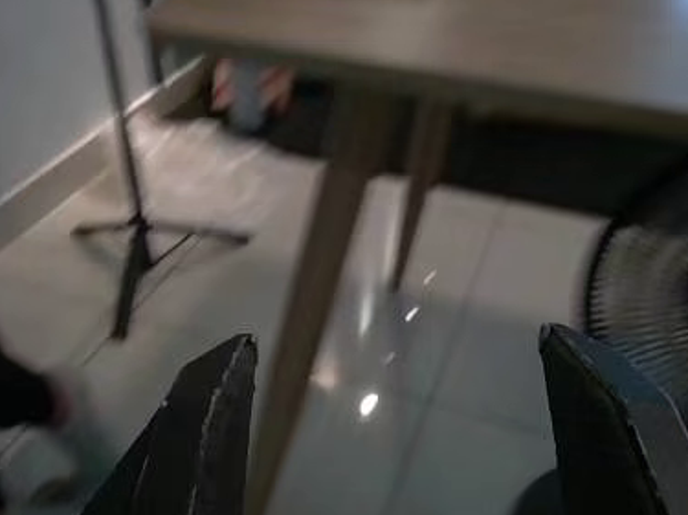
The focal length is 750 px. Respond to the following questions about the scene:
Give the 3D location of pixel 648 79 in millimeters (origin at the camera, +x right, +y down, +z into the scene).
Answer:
(179, -104, 450)

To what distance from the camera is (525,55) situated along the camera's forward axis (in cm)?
47.7

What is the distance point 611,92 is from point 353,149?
8.87 inches

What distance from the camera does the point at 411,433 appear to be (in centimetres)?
108.6

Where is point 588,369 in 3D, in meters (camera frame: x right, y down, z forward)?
(0.029, 0.013, 0.091)

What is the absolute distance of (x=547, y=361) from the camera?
11.8 centimetres

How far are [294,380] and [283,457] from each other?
0.11 metres

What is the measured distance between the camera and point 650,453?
78 millimetres

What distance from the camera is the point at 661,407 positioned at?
82 mm

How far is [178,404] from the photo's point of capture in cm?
8.9

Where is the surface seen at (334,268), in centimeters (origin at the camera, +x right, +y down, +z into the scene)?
(-0.8, 1.0, 66.5)

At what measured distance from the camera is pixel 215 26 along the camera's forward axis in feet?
1.68

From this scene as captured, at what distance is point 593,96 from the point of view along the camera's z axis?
432 millimetres

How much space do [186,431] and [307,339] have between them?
0.62m

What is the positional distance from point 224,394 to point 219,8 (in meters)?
0.49

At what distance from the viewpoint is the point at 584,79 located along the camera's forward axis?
1.472 ft
